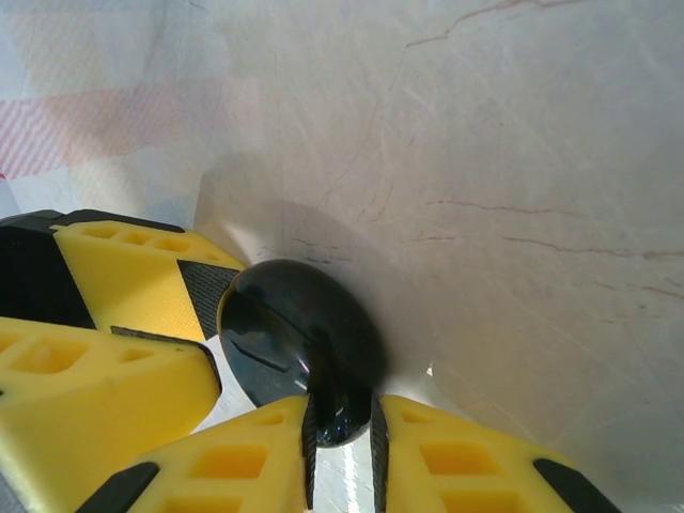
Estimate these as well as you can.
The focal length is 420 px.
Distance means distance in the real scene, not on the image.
From point (124, 485), how far is point (561, 250)?
I'd say 2.7 inches.
How far does the camera sit from point (386, 368)?
4.0 inches or so.
How far does point (388, 32) sit from point (649, 288)?
Close to 2.1 inches.
